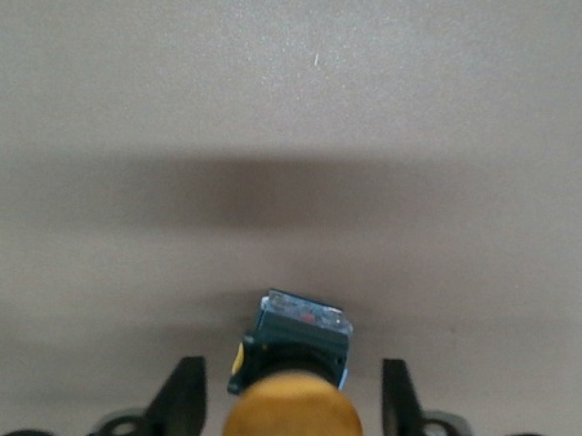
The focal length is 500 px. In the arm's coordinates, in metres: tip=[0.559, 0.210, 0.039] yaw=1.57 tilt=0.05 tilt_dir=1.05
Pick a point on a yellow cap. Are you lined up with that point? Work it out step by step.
Yellow cap: at (293, 435)
Spot straight below the gripper: (296, 386)
Offset right in the picture ≈ -0.001 m
Offset up in the picture ≈ 0.003 m
Picture right, in the arm's axes = (cos(yaw), sin(yaw)) = (cos(1.57), sin(1.57)) = (0.001, 1.000)
Picture up, in the arm's axes = (-sin(yaw), cos(yaw)) = (-1.000, 0.001)
Move = offset right * picture right + offset up * picture up = -0.001 * (0.001, 1.000) + 0.003 * (-1.000, 0.001) = (-0.003, -0.001) m
Goal = tip + move = (0.559, 0.210) + (-0.003, -0.001) = (0.556, 0.209) m
Length of the move = sqrt((-0.003)^2 + (-0.001)^2) = 0.003 m
Lined up (within 0.02 m)? 0.003 < 0.02, so yes
